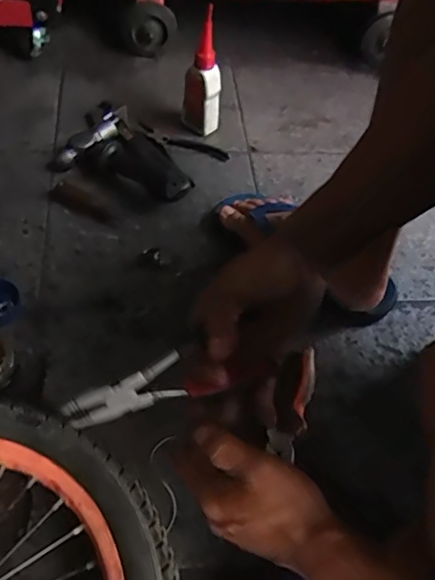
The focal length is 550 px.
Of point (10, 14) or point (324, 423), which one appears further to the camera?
point (10, 14)

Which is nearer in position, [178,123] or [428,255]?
[428,255]

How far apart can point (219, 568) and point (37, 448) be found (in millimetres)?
200

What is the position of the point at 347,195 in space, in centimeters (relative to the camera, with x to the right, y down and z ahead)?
(10.0, -7.3, 43.2)

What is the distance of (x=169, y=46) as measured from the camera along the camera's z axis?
3.199 ft

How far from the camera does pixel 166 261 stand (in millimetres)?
720

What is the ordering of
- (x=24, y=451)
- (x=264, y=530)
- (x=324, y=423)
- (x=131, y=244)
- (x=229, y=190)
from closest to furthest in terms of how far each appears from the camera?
1. (x=264, y=530)
2. (x=24, y=451)
3. (x=324, y=423)
4. (x=131, y=244)
5. (x=229, y=190)

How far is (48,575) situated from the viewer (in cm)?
47.7

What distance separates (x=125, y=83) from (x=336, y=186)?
2.104ft

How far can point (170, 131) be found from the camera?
87.3 centimetres

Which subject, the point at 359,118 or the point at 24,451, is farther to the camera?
the point at 359,118

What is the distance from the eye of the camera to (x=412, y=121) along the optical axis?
0.422 m

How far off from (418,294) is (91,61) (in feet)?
2.229

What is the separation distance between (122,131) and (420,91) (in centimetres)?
52.6

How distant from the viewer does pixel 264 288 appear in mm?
418

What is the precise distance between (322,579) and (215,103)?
684mm

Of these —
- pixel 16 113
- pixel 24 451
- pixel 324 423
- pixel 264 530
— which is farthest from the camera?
pixel 16 113

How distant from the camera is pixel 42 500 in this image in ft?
1.710

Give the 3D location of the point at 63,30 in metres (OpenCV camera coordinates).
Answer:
(-0.264, -0.444, 0.963)

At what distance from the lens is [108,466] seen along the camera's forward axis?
0.483 metres

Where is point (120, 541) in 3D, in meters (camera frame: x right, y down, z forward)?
(-0.080, 0.208, 0.448)

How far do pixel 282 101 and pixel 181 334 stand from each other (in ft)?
1.645

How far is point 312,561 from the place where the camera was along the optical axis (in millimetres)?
359
